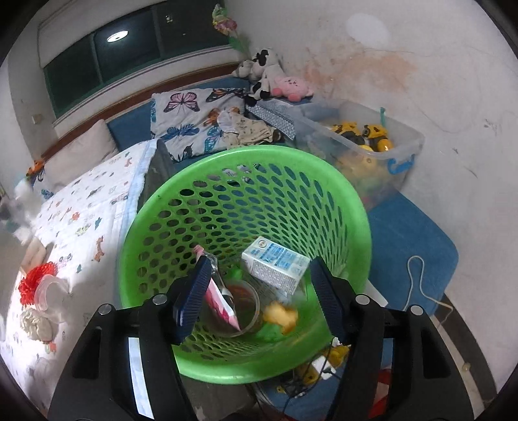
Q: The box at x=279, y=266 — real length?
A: Tip to tip, the box at x=279, y=266 measures about 104 mm.
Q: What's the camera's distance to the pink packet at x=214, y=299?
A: The distance from the camera to the pink packet at x=214, y=299 comes out to 227 mm.
